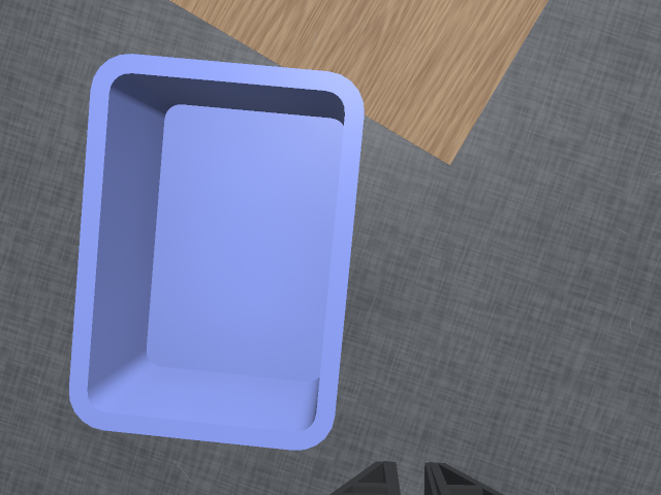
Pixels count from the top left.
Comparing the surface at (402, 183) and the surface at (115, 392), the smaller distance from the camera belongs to the surface at (115, 392).
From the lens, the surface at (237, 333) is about 13 inches away.
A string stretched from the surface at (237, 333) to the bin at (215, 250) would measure 2 inches.
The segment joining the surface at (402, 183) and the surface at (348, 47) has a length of 3 inches.
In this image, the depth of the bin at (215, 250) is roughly 13 inches.
